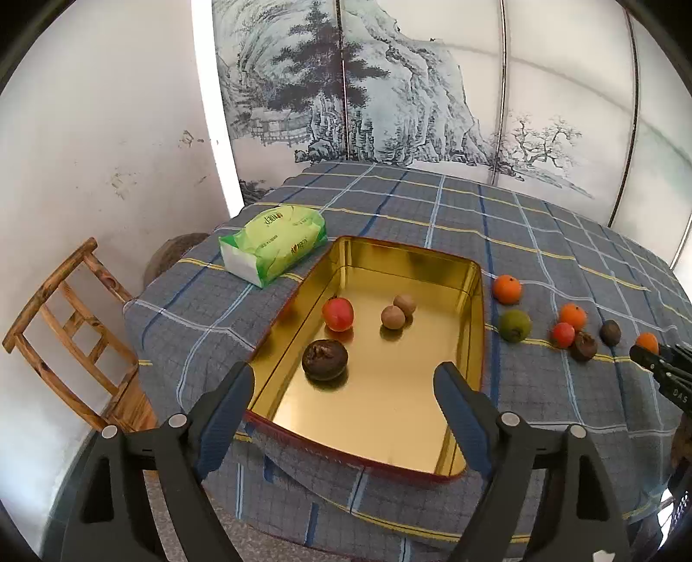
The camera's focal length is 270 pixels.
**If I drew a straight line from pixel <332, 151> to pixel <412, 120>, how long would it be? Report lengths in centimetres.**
29 cm.

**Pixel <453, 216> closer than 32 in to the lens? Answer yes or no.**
Yes.

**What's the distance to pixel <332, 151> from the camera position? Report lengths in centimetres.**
82 cm.

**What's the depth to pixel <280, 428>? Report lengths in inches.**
6 in.

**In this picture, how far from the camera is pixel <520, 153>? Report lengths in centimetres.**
61 cm.

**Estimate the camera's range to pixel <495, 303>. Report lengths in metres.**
0.29 m.

